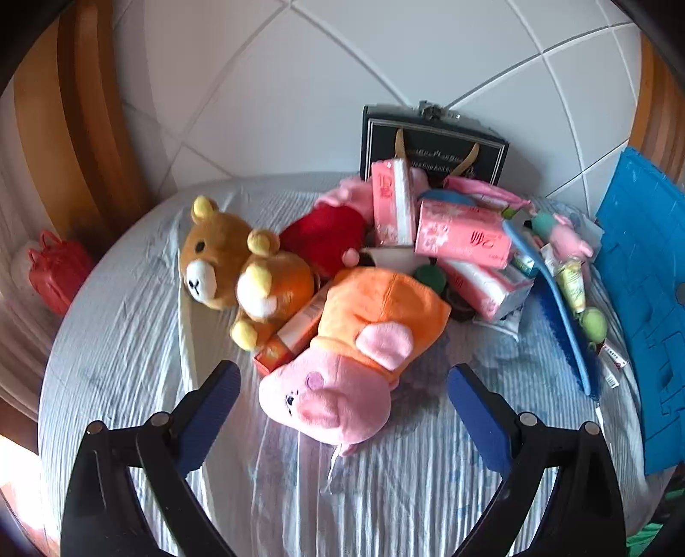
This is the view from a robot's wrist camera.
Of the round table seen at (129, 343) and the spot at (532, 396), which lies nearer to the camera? The spot at (532, 396)
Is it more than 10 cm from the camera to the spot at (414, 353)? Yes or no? Yes
